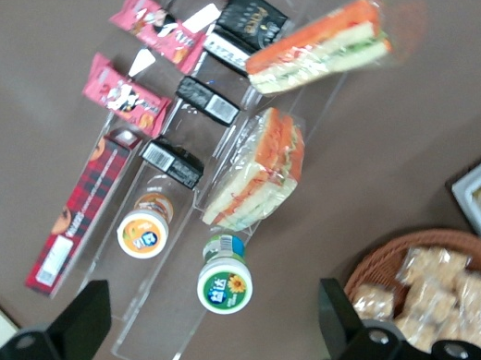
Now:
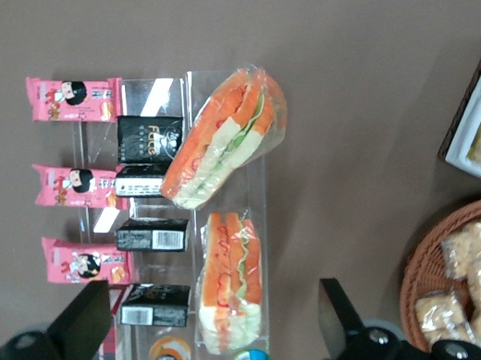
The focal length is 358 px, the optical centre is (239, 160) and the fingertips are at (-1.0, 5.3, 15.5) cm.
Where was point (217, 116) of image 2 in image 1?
[352, 18]
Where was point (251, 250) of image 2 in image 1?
[298, 148]
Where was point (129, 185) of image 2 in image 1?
[219, 44]
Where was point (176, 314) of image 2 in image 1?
[190, 174]
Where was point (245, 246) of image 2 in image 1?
[294, 144]
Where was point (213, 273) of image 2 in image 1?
[266, 145]
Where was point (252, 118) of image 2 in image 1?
[383, 33]
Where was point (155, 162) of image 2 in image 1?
[244, 41]
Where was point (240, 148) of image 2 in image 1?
[356, 54]
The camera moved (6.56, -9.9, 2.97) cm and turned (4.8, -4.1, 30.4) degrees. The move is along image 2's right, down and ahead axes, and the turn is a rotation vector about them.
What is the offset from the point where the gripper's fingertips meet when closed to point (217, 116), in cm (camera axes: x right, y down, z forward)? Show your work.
In image 1: (352, 18)
Lens distortion: small
Corrected for the turn = (352, 18) rotated by (-4.8, 4.1, -30.4) degrees = (296, 5)
Disparity in y = 5 - 116 = -111 px
Pixels from centre = 5 - 160 = -155 px
Depth = (focal length × move down - pixels from centre × move ahead) / disparity = (358 × (-9.9) - (-155) × 2.97) / (-111) = (-3544.2 - (-460.35)) / (-111) = -3083.85 / (-111) = 27.8 cm
Right of the camera = (x - centre x) × depth / focal length = (217 - 239) × 27.8 / 358 = -1.7 cm
Down from the camera = (y - centre y) × depth / focal length = (116 - 160) × 27.8 / 358 = -3.4 cm
From the fingertips = (right, down, depth) - fingertips = (-1.7, -3.4, 27.8) - (-1.0, 5.3, 15.5) = (-0.7, -8.7, 12.3) cm
Between the fingers? no
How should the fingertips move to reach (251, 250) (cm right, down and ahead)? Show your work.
In image 1: (298, 148)
Lens distortion: small
Corrected for the turn = (298, 148) rotated by (-4.8, 4.1, -30.4) degrees = (317, 141)
Disparity in y = 141 - 250 = -109 px
Pixels from centre = 141 - 160 = -19 px
Depth = (focal length × move down - pixels from centre × move ahead) / disparity = (358 × (-9.9) - (-19) × 2.97) / (-109) = (-3544.2 - (-56.43)) / (-109) = -3487.77 / (-109) = 32.0 cm
Right of the camera = (x - centre x) × depth / focal length = (251 - 239) × 32.0 / 358 = 1.1 cm
Down from the camera = (y - centre y) × depth / focal length = (250 - 160) × 32.0 / 358 = 8.0 cm
From the fingertips = (right, down, depth) - fingertips = (1.1, 8.0, 32.0) - (-1.0, 5.3, 15.5) = (2.1, 2.7, 16.5) cm
Between the fingers? no
